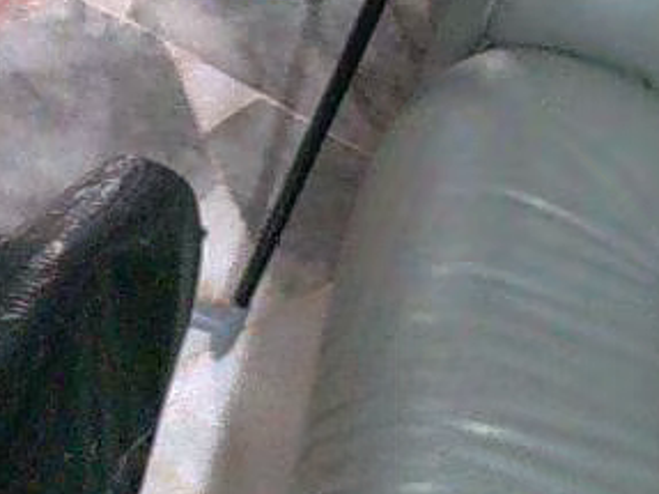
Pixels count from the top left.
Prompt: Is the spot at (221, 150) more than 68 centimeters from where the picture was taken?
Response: Yes.

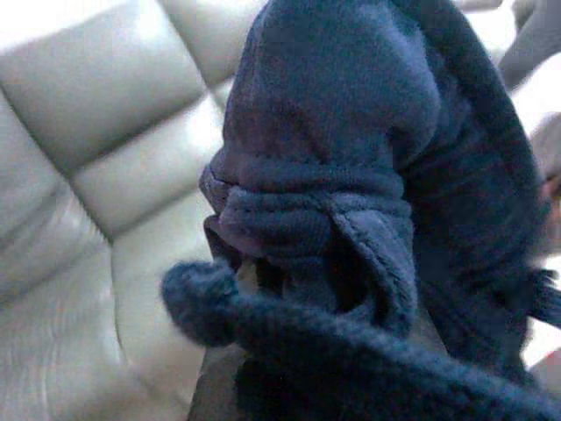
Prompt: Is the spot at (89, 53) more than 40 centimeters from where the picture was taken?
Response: Yes.

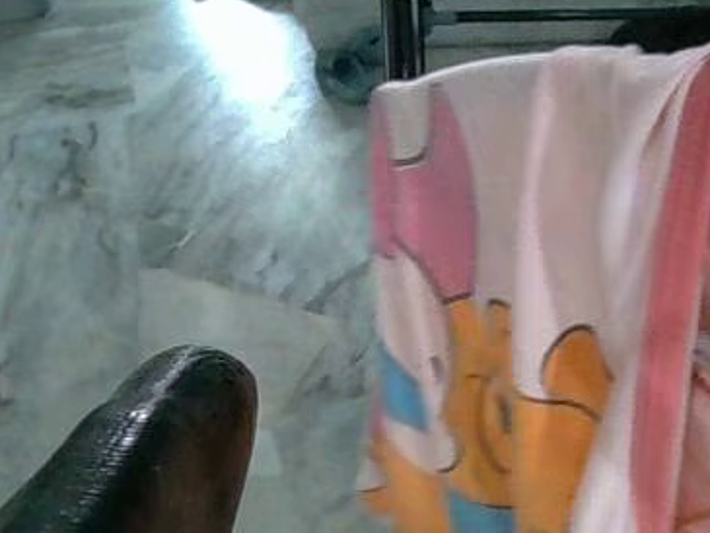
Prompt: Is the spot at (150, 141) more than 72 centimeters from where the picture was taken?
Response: Yes.

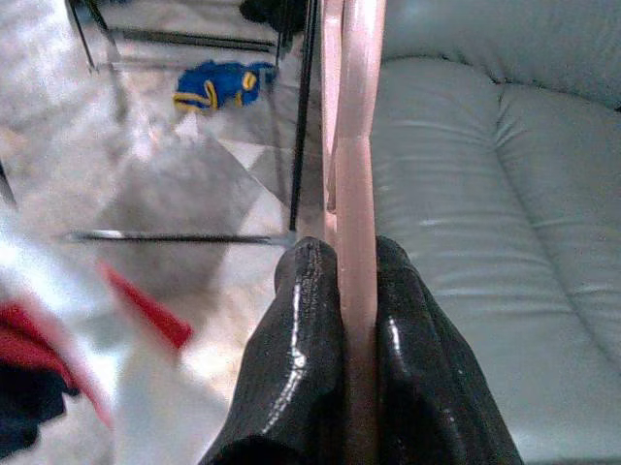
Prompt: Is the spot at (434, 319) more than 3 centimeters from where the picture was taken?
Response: Yes.

